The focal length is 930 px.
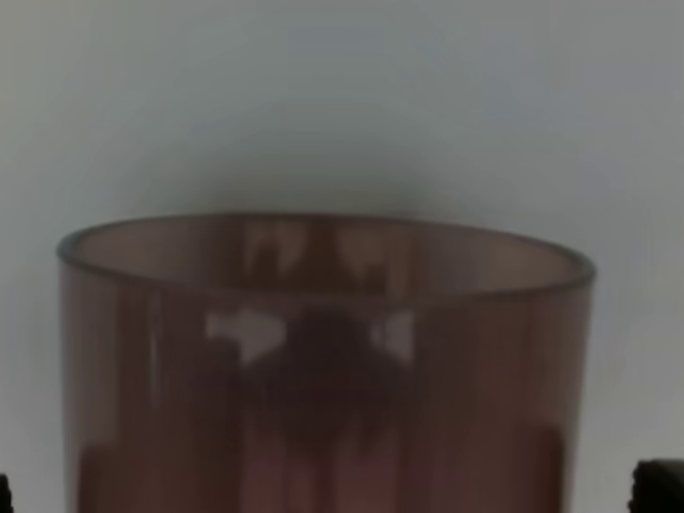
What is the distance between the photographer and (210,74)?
0.140m

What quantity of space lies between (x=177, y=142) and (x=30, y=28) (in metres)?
0.027

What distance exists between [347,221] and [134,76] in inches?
1.54

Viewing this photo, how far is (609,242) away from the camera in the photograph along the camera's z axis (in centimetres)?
15.4

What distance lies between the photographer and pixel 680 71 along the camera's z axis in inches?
6.00

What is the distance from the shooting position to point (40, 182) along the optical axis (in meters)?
0.138

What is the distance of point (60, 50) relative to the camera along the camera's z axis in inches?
5.37

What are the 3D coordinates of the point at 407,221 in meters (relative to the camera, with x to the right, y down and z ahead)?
(0.010, -0.006, 0.148)

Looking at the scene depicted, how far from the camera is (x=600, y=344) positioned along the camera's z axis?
0.155 meters

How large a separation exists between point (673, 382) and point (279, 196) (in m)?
0.071

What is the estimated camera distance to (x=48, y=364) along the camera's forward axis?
0.141 metres

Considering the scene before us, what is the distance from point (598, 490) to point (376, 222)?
5.8 cm

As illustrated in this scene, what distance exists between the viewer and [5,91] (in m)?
0.135

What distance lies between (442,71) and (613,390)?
0.059 meters

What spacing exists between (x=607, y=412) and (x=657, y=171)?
4.0cm

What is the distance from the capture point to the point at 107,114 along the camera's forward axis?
0.454 feet

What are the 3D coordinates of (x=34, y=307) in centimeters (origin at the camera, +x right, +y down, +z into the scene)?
(-4.6, 0.8, 13.9)

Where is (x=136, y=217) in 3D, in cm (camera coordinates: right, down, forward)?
(-3.1, -0.6, 14.1)
